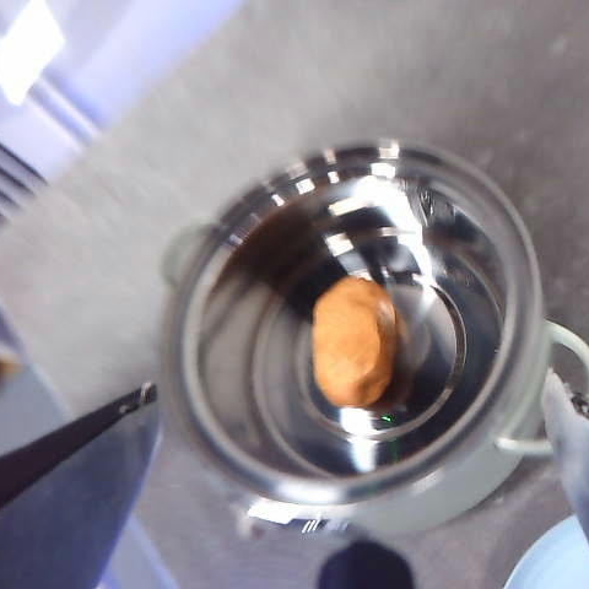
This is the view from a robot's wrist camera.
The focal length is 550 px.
L/R offset to the light blue plate at x=561, y=561 from the tips? 0.127 m right
fingertips to the light blue plate at x=561, y=561, forward component along the approach axis only? 0.146 m
Before grasping, in my camera's picture, do I need to go up or down to point straight at the light blue plate at x=561, y=561? Down
